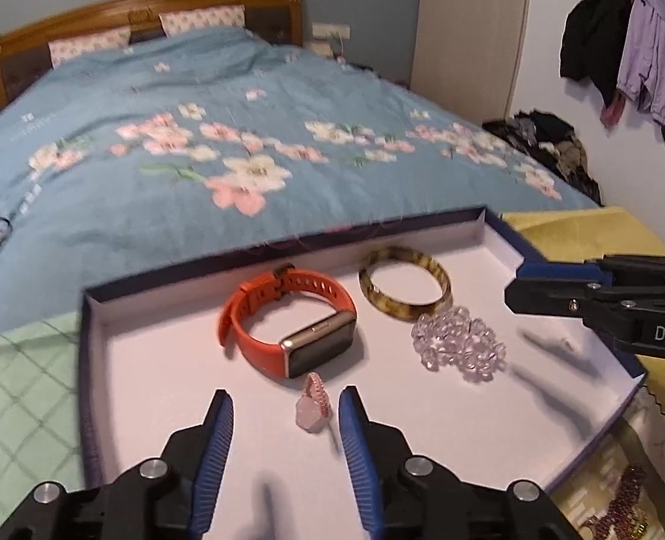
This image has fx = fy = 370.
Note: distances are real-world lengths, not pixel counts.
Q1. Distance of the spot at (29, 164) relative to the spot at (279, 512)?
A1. 772 mm

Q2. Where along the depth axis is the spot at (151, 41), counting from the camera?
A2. Depth: 1464 mm.

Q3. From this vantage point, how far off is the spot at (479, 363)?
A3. Maybe 195 mm.

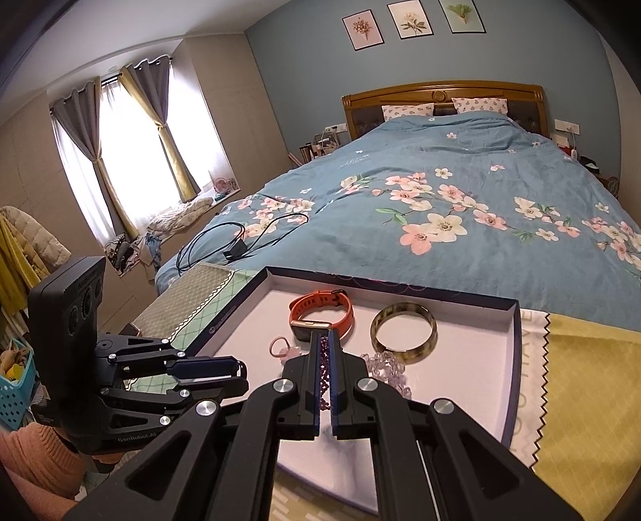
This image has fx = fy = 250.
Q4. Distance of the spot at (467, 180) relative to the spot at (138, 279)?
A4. 2242 mm

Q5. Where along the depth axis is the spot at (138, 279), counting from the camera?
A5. Depth: 1636 mm.

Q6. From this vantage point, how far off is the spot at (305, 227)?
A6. Maybe 586 mm.

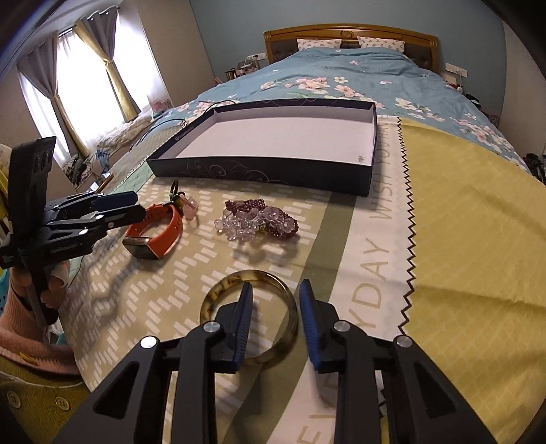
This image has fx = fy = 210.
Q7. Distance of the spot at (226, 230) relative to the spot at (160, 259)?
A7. 69 mm

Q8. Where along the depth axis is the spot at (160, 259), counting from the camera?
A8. Depth: 171 mm.

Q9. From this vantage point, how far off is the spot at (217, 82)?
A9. Maybe 2279 mm.

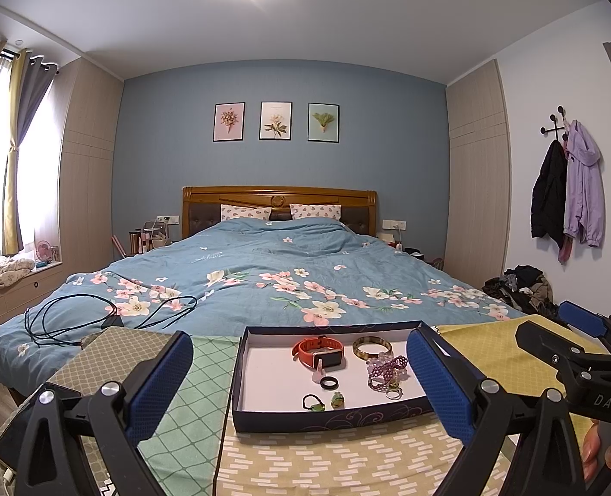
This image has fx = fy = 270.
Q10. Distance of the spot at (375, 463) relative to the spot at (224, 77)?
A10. 2925 mm

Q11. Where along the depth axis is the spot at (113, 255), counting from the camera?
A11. Depth: 2367 mm.

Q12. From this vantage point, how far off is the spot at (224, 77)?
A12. Maybe 2198 mm.

